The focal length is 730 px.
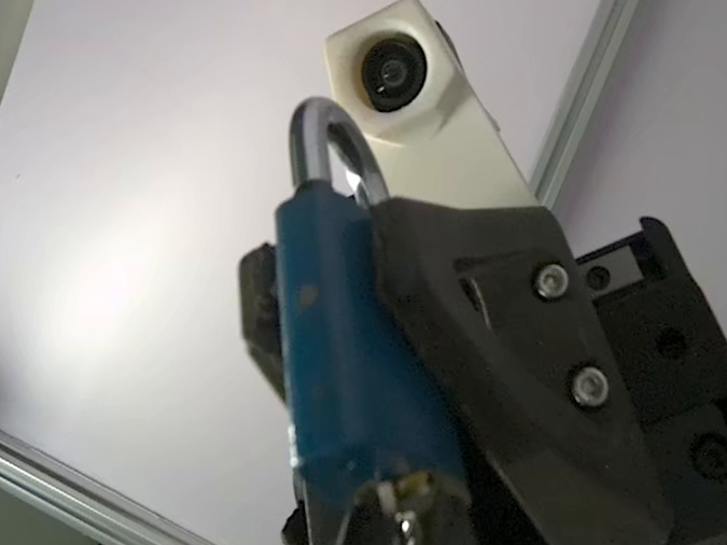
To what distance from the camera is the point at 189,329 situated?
0.762 m

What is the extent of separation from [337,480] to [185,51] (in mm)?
664

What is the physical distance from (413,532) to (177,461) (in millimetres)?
743

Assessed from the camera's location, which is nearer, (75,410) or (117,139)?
(117,139)

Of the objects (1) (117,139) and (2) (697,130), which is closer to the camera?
(2) (697,130)

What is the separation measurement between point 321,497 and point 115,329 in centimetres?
72.6

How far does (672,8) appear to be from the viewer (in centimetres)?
59.9

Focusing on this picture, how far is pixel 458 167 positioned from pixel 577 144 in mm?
485

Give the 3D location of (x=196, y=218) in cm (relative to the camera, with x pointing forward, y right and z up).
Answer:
(73.3, -16.4, 5.7)

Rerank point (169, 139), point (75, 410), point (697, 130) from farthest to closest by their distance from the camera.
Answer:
point (75, 410), point (169, 139), point (697, 130)

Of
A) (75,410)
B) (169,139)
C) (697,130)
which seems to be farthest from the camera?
(75,410)

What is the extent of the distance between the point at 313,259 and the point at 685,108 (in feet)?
2.001

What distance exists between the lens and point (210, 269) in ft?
2.437

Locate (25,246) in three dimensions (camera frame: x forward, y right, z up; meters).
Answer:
(0.780, -0.348, 0.033)

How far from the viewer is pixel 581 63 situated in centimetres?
60.7

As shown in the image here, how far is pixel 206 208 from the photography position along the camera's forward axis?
2.390 ft

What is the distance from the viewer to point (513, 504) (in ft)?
0.424

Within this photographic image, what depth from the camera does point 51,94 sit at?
0.735 m

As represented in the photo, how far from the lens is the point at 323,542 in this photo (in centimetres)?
10.4

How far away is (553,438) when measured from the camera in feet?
0.391

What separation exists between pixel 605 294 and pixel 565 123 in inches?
19.18

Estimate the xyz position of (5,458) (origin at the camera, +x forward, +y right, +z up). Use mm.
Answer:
(813, -364, -167)
